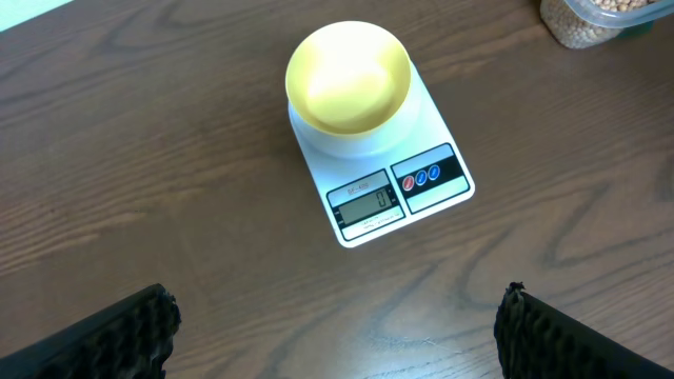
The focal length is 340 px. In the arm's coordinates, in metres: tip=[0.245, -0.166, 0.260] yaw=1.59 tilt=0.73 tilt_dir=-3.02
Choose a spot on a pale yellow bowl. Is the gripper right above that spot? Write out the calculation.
Pale yellow bowl: at (350, 66)
Going straight down, the gripper lands at: (360, 291)
Error right in the image ≈ -0.008 m
Error up in the image ≈ 0.230 m
Image right, in the arm's axes = (cos(yaw), sin(yaw)) = (cos(1.59), sin(1.59)) = (-0.019, 1.000)
Image up, in the arm's axes = (-sin(yaw), cos(yaw)) = (-1.000, -0.019)
Move = error right × image right + error up × image up = -0.008 × (-0.019, 1.000) + 0.230 × (-1.000, -0.019) = (-0.230, -0.012) m
Target = tip + move = (0.245, -0.166) + (-0.230, -0.012) = (0.015, -0.178) m
Length of the move = √((-0.230)² + (-0.012)²) = 0.230 m
Lined up (within 0.02 m)? 0.230 ≥ 0.02, so no
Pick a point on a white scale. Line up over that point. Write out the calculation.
White scale: at (384, 185)
Going straight down, the gripper lands at: (360, 291)
Error right in the image ≈ 0.027 m
Error up in the image ≈ 0.106 m
Image right, in the arm's axes = (cos(yaw), sin(yaw)) = (cos(1.59), sin(1.59)) = (-0.019, 1.000)
Image up, in the arm's axes = (-sin(yaw), cos(yaw)) = (-1.000, -0.019)
Move = error right × image right + error up × image up = 0.027 × (-0.019, 1.000) + 0.106 × (-1.000, -0.019) = (-0.107, 0.025) m
Target = tip + move = (0.245, -0.166) + (-0.107, 0.025) = (0.138, -0.141) m
Length of the move = √((-0.107)² + 0.025²) = 0.110 m
Lined up before moving (within 0.02 m)? 0.110 ≥ 0.02, so no
